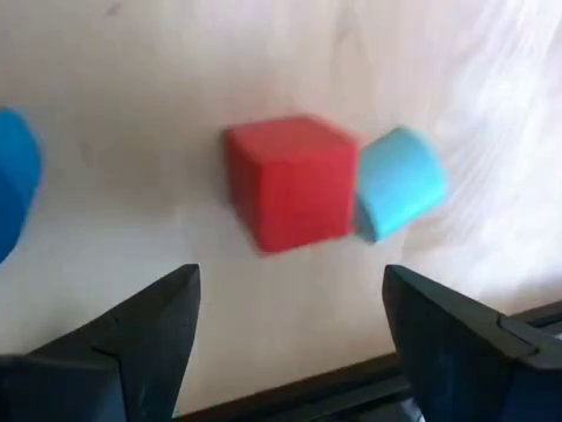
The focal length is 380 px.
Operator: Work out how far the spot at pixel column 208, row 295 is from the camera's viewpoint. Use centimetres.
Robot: about 14.2 cm
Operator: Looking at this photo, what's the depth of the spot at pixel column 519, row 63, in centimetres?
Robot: about 15.2 cm
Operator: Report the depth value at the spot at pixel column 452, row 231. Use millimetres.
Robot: about 183 mm
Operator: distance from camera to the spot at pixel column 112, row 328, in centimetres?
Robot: about 6.5 cm
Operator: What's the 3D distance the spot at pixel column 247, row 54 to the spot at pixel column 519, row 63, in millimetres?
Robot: about 111 mm
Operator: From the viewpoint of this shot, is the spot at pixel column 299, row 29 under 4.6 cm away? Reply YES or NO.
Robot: NO
